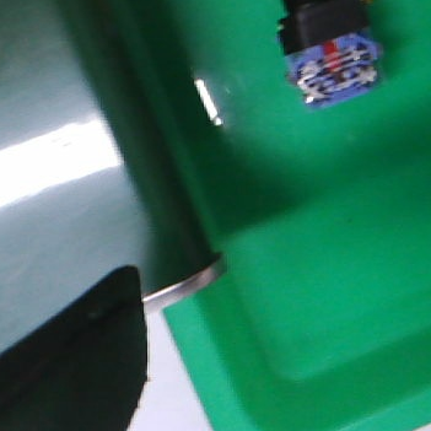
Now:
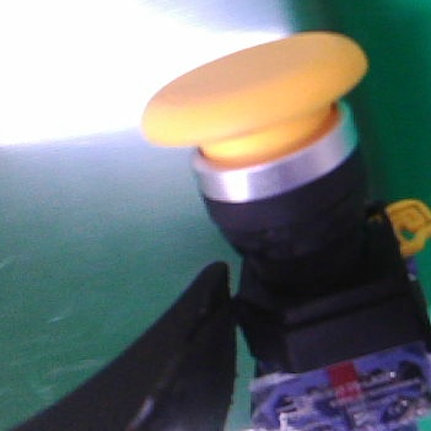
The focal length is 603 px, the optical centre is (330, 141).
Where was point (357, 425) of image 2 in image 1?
moved
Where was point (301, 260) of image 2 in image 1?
moved
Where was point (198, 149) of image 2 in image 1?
moved
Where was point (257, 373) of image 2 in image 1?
on the gripper
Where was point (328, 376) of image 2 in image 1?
moved
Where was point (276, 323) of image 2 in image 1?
on the gripper
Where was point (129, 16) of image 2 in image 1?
out of view
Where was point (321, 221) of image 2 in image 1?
moved
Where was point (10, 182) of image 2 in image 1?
out of view
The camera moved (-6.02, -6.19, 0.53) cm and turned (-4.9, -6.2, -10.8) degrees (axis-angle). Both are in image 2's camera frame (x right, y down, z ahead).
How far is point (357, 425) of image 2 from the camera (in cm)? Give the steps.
Match in image 1: it moved, so can't triangulate
Depth by eye: about 10.1 cm
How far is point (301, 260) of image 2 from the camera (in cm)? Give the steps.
Match in image 1: it moved, so can't triangulate
Depth by eye: about 9.8 cm
